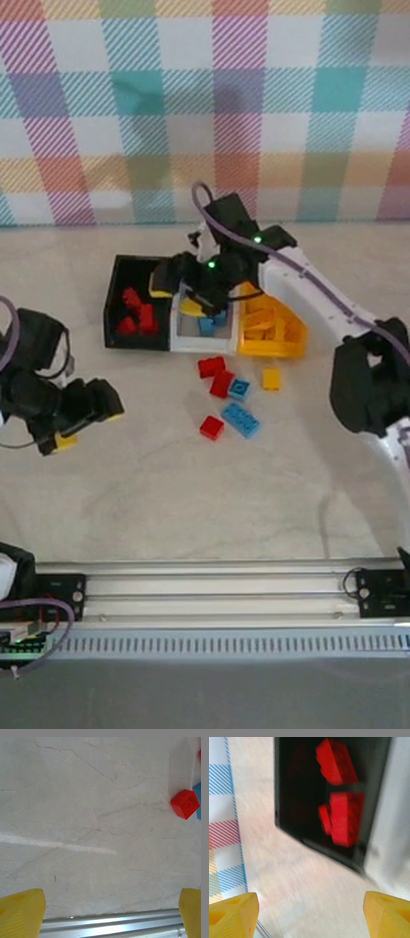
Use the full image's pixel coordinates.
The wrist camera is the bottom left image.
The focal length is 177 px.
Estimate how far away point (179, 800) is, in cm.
25.8
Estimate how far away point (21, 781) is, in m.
0.180
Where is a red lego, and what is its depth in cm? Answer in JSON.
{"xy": [184, 803], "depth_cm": 25.7}
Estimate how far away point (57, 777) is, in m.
0.194
